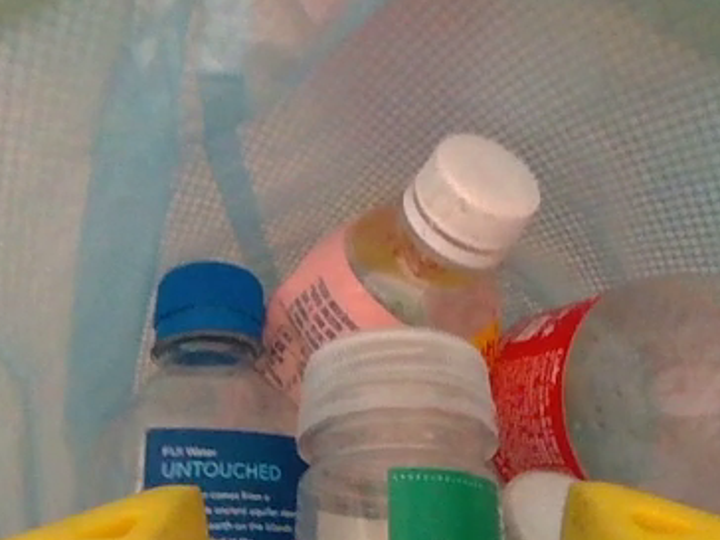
Q1. What distance is there between the point at (x=157, y=293) and the point at (x=416, y=204)? (in cm) Leave out the unit.
A1. 7.3

Q2. What distance is there between the point at (x=345, y=359) and the point at (x=101, y=256)? (in cm) Leave out the unit.
A2. 6.4

Q3. What distance is there between the point at (x=546, y=123) and the point at (x=70, y=335)? (in cm) Leave out the unit.
A3. 12.7

Q4. Estimate the camera's range to the point at (x=70, y=335). (in cm) Leave out the unit.
A4. 19.1

Q5. I'd like the distance from the camera to the point at (x=546, y=123). (in cm) Leave out the unit.
A5. 18.6

Q6. Determine whether the point at (x=345, y=359) is positioned at a distance of less than 40 cm from the camera. Yes or no?
A6. Yes.

Q7. The point at (x=416, y=204) closer than 10 cm to the lens? Yes or no?
A7. No.

